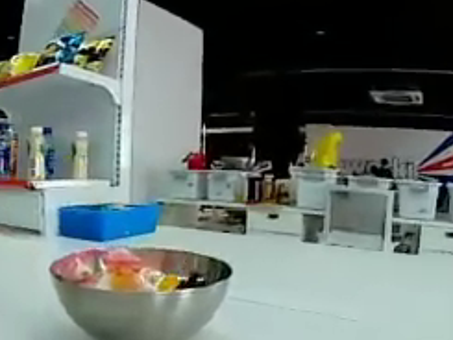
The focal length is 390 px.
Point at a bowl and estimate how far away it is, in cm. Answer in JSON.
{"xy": [128, 322], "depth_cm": 34.7}
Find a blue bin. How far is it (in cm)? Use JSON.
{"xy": [91, 220], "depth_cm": 108.8}
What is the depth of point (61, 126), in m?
1.456
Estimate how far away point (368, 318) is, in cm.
50.5
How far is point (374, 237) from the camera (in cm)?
217.7
